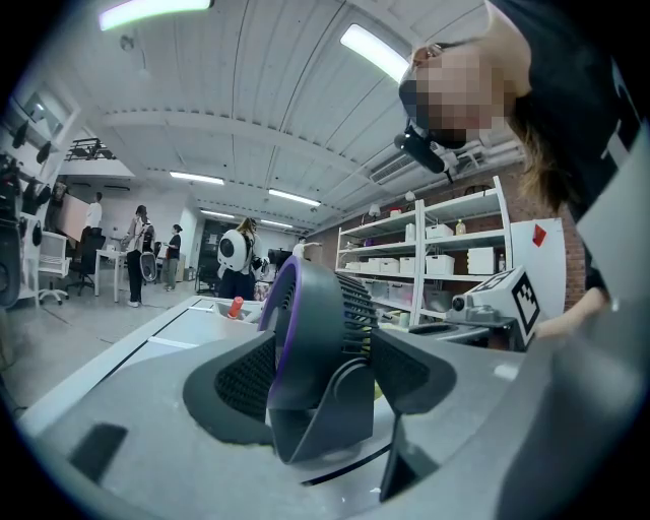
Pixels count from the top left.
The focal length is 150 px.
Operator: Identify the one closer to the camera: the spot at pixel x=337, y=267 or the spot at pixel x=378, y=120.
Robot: the spot at pixel x=378, y=120
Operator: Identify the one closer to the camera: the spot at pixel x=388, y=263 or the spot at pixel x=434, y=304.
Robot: the spot at pixel x=434, y=304
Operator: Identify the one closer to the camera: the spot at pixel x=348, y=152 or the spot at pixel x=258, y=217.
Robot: the spot at pixel x=348, y=152
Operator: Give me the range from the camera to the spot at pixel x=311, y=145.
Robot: About 2.14 metres from the camera.
